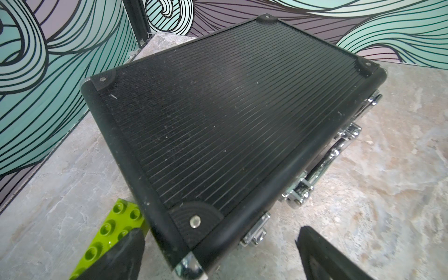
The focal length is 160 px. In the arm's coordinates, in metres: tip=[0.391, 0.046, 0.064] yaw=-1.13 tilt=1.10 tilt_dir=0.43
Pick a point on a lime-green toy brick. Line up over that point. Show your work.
Lime-green toy brick: pixel (125, 217)
Spot straight below the gripper: (221, 230)
Gap right in the image ≈ -0.083 m
Gap up in the image ≈ 0.015 m
Image right, in the arm's axes = (cos(yaw), sin(yaw)) = (cos(-1.13), sin(-1.13)) = (0.427, -0.904)
Image up, in the arm's axes = (-sin(yaw), cos(yaw)) = (0.904, 0.427)
Move = gap right · image right + gap up · image up = -0.083 · (0.427, -0.904) + 0.015 · (0.904, 0.427) = (-0.022, 0.081) m
Goal = tip + move = (0.391, 0.046) + (-0.022, 0.081) = (0.369, 0.127) m
Distance to move = √((-0.022)² + 0.081²) = 0.084 m
Lined up to begin with (within 0.02 m)? 0.084 ≥ 0.02, so no
